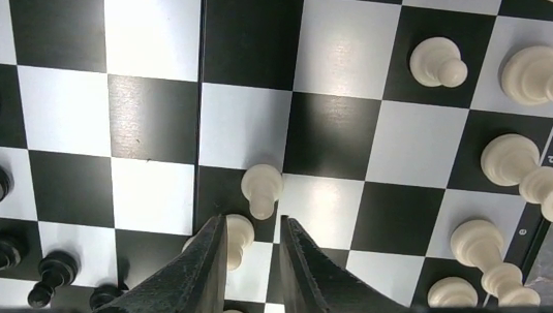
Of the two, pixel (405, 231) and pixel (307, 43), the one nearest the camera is pixel (307, 43).
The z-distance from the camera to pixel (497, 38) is 15 centimeters.
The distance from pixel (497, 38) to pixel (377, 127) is 5 centimeters.
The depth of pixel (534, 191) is 14 centimeters.
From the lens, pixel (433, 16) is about 15 centimeters away.
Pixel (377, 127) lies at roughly 16 centimeters from the camera.
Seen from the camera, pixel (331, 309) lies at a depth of 7 centimeters.
